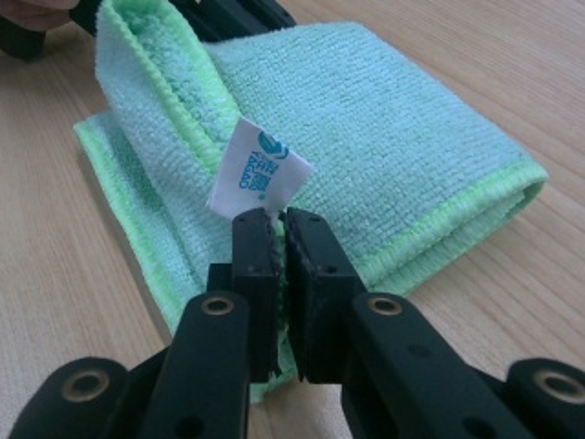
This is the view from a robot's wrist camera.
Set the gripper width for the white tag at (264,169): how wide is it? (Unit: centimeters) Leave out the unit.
2
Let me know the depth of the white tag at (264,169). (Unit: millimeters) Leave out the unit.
89
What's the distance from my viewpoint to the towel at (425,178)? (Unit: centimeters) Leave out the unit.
11
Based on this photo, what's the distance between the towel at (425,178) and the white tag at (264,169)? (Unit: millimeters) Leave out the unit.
47
